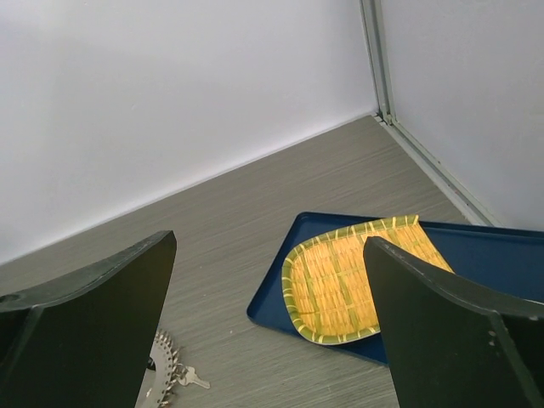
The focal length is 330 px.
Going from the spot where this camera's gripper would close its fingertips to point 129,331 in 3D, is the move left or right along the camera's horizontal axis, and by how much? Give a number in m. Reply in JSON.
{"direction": "left", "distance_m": 0.044}

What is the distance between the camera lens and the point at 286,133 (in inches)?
30.76

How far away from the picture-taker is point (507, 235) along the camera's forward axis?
1.378 feet

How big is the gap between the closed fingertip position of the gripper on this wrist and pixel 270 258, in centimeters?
40.2

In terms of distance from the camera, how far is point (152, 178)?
801 mm

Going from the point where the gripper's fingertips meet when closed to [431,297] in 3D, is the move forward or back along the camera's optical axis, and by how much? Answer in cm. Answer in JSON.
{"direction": "back", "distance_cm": 6.1}

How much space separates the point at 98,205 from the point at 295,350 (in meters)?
0.641

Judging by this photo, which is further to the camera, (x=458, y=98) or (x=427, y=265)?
(x=458, y=98)

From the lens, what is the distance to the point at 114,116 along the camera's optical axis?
0.700m

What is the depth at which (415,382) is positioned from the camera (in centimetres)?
9.8

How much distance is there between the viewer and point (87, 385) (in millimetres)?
83

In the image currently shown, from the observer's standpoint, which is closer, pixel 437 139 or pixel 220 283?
pixel 220 283

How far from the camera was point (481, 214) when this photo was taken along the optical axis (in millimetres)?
485

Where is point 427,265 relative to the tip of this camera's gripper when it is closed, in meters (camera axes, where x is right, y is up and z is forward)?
(0.051, -0.002, -0.045)

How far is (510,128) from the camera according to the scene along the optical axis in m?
0.393

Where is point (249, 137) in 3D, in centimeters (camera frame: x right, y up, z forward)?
(-5.5, 15.4, 77.2)

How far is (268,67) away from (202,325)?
20.05 inches

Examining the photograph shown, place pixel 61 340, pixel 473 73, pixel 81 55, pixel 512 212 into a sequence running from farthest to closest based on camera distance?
pixel 81 55, pixel 512 212, pixel 473 73, pixel 61 340

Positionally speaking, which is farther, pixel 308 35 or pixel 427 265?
pixel 308 35

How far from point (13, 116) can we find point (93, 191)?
0.712ft

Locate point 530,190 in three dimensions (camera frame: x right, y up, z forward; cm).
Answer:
(31.3, 1.6, 40.0)

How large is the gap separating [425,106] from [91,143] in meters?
0.685

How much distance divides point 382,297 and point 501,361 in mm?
65

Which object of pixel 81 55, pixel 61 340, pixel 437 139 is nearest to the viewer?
pixel 61 340

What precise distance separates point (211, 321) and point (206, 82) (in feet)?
1.541

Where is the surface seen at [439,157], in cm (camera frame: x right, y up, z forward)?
(29.3, 8.1, 58.2)

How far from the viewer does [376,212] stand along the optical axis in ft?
1.755
